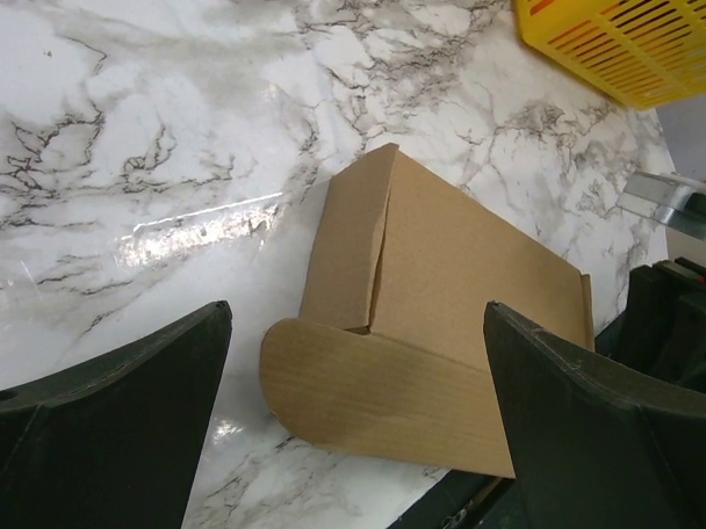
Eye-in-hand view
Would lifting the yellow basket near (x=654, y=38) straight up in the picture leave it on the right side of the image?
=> Yes.
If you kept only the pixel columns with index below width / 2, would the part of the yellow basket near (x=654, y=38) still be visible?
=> No.
